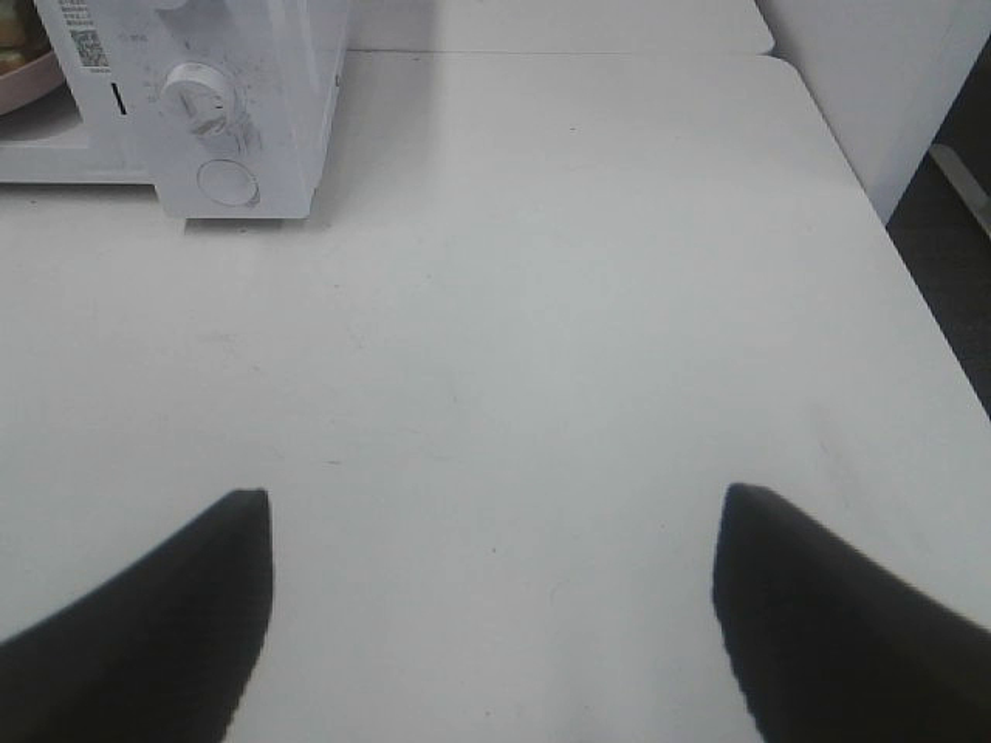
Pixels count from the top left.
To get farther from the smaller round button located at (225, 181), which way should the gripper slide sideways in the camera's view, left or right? Right.
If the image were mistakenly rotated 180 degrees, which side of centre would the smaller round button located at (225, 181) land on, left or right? Right.
